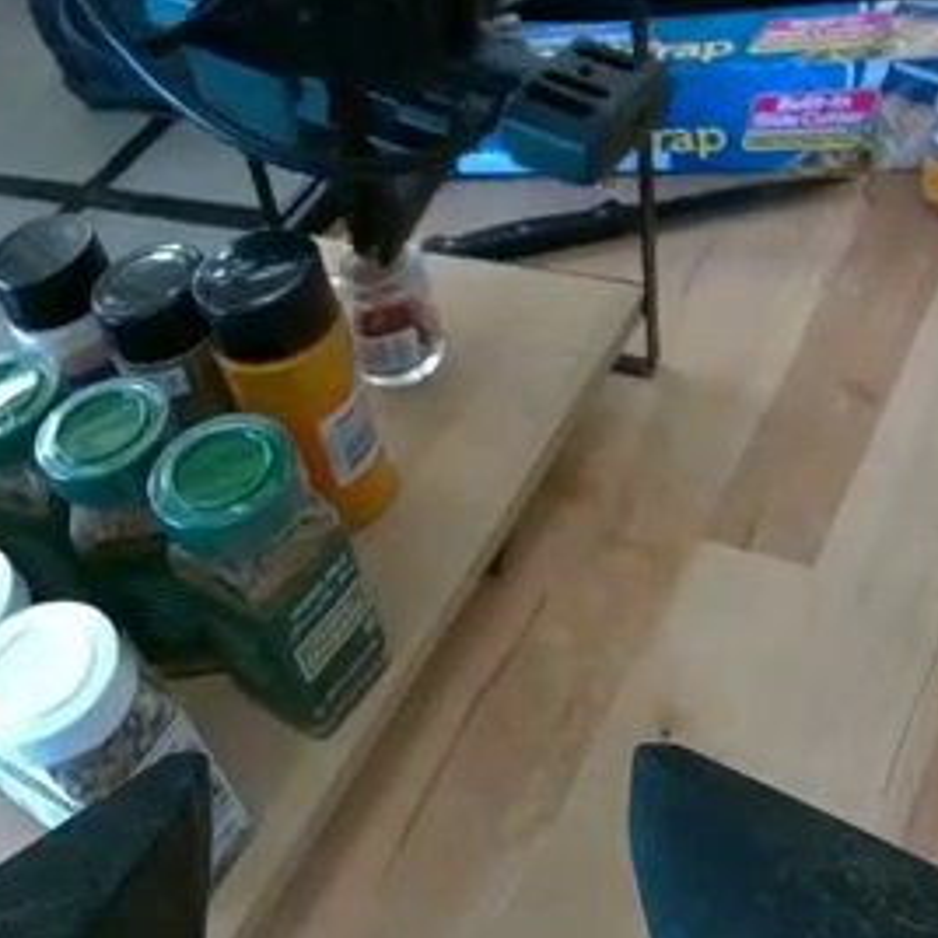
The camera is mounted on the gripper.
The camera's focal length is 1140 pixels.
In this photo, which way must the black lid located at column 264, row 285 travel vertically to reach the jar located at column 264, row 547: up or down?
down
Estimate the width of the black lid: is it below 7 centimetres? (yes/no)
yes
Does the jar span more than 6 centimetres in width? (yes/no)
no
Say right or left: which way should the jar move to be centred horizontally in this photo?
right
